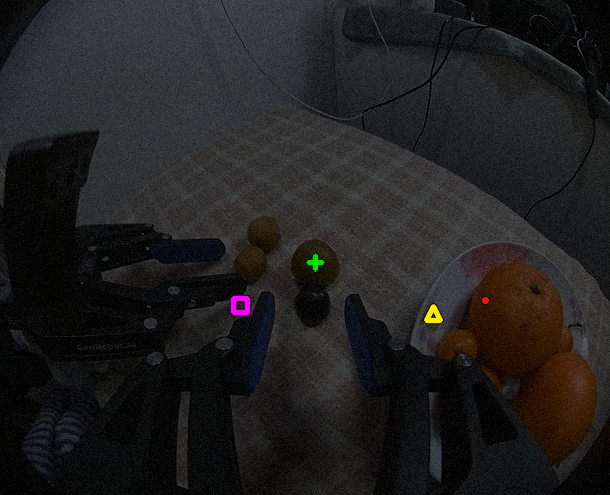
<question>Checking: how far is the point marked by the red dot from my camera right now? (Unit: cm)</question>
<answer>Maybe 10.0 centimeters.</answer>
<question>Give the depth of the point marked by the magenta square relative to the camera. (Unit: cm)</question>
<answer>I'd estimate 16.4 centimeters.</answer>
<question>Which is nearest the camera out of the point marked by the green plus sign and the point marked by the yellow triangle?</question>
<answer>the point marked by the yellow triangle</answer>
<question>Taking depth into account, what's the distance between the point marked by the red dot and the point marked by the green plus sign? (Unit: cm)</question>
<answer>About 10.9 centimeters apart.</answer>
